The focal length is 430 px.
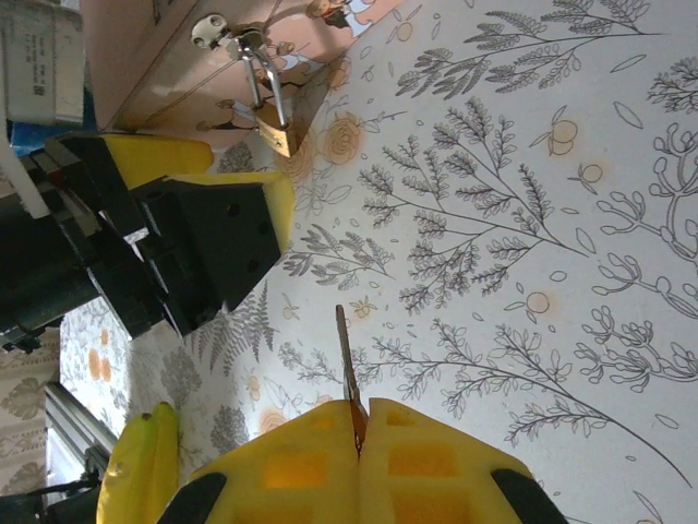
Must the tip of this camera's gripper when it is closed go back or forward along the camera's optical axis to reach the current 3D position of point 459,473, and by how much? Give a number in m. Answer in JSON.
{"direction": "back", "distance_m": 0.029}

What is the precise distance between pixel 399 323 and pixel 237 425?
0.582ft

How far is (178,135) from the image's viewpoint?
27.5 cm

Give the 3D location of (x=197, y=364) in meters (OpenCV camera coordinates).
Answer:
(-0.131, 0.087, 0.360)

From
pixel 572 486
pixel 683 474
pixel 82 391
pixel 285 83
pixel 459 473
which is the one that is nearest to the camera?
pixel 459 473

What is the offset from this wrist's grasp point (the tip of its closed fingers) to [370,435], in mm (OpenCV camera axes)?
(2, -5, -19)

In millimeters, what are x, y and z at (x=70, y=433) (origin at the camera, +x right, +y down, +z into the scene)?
(-404, 247, 603)

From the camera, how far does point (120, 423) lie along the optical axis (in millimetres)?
479

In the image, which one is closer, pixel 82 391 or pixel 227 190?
pixel 227 190

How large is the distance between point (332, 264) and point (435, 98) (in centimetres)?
10.8

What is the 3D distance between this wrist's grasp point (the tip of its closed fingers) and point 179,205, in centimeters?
10.8

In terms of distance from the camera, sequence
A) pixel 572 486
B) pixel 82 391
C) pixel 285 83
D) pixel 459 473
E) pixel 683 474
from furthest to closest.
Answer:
pixel 82 391
pixel 285 83
pixel 572 486
pixel 683 474
pixel 459 473

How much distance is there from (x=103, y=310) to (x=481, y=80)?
1.620ft

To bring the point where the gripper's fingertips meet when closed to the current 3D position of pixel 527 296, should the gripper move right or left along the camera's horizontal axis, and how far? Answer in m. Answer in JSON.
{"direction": "right", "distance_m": 0.073}

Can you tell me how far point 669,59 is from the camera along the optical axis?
14.6 cm

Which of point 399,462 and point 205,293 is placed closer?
point 399,462

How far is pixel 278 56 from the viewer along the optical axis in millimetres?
225

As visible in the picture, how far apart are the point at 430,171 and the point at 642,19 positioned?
9.8 cm

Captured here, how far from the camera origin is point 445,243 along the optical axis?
20.5 cm

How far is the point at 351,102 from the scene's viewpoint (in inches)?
9.48

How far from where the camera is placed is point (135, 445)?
34.3 cm

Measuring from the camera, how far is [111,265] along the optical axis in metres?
0.17

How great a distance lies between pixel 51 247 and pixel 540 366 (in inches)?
8.11

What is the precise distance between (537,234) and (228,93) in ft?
0.61

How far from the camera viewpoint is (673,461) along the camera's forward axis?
0.485ft

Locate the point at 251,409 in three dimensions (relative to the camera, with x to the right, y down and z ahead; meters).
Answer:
(-0.074, 0.109, 0.312)
